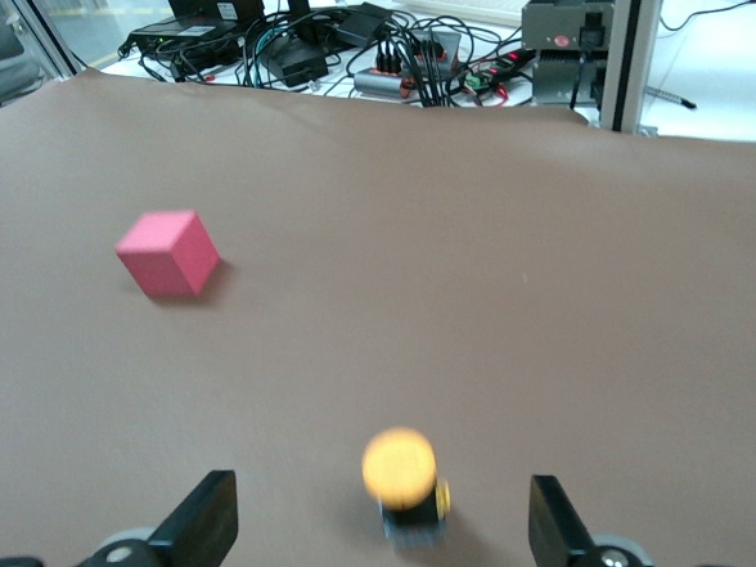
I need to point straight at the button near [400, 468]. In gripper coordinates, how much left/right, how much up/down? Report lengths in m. Right: 0.003 m, down: 0.023 m.
